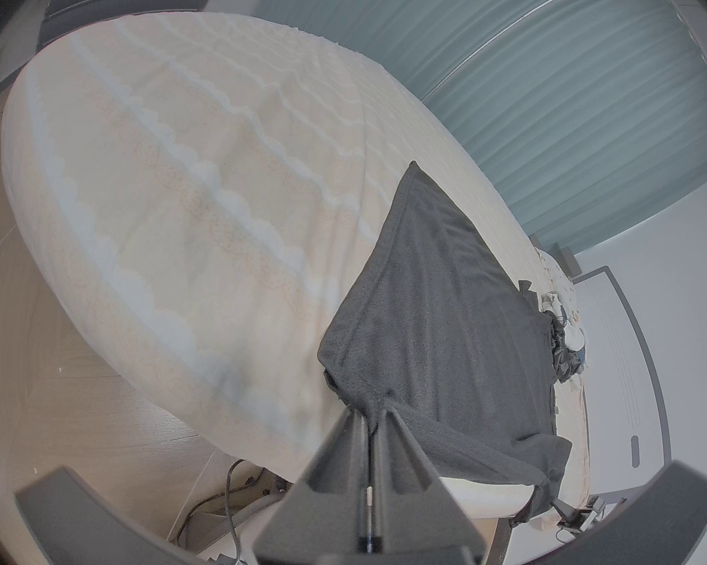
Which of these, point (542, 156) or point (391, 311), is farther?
point (542, 156)

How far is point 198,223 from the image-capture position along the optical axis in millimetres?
108

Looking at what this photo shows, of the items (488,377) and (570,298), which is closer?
(488,377)

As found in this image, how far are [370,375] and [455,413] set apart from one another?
89 mm

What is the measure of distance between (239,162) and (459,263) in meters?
0.249

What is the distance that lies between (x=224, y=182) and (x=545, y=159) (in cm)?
185.9

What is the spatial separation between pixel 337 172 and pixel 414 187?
129 mm

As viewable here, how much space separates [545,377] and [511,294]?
0.212 m

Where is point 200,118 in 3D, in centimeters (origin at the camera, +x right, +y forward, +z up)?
(-12.3, 13.2, 13.2)

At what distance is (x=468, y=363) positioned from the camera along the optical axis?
0.183 meters

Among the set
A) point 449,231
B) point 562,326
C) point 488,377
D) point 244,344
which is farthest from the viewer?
point 562,326

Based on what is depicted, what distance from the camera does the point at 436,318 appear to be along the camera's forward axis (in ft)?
0.592

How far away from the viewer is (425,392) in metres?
0.139

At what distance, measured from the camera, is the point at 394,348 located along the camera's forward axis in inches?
5.60

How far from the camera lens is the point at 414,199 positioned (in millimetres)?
265

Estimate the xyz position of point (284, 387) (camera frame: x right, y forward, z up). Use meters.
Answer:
(-0.036, 0.104, -0.053)

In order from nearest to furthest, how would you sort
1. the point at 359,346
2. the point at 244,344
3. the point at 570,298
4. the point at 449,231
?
the point at 244,344 → the point at 359,346 → the point at 449,231 → the point at 570,298

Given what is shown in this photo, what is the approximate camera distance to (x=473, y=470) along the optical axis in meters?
0.131

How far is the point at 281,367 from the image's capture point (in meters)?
0.107

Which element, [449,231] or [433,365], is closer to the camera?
[433,365]

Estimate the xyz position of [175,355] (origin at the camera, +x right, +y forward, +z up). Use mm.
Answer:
(-84, 84, -33)

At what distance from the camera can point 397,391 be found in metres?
0.128

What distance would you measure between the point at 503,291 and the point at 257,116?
1.369ft
